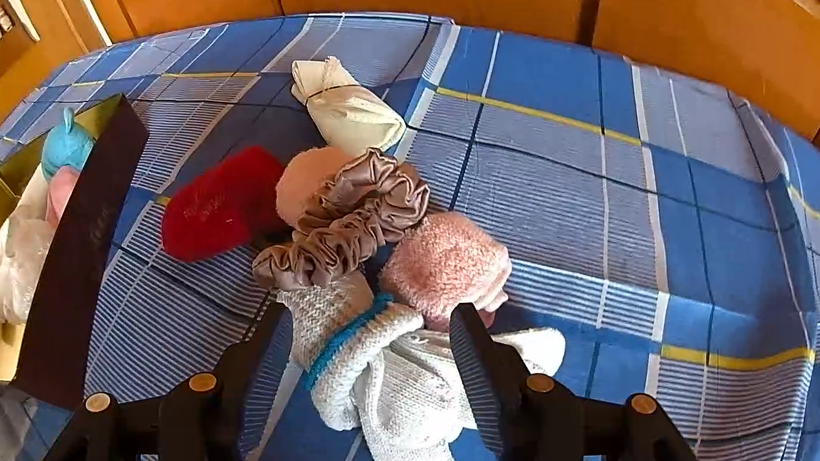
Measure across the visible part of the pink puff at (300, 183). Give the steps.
True size: about 4.5 cm
Edges: (277, 211), (332, 146)
Size in the image = sqrt((332 - 277)^2 + (211 - 146)^2) = 85 px
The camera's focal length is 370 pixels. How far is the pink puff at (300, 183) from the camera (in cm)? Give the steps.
Distance from the camera = focal length * true size / size in the image = 370 * 4.5 / 85 = 19.6 cm
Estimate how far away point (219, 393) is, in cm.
7.1
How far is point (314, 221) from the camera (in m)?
0.15
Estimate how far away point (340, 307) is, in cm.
12.8
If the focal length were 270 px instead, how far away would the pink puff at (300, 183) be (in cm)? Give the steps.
Distance from the camera = focal length * true size / size in the image = 270 * 4.5 / 85 = 14.3 cm
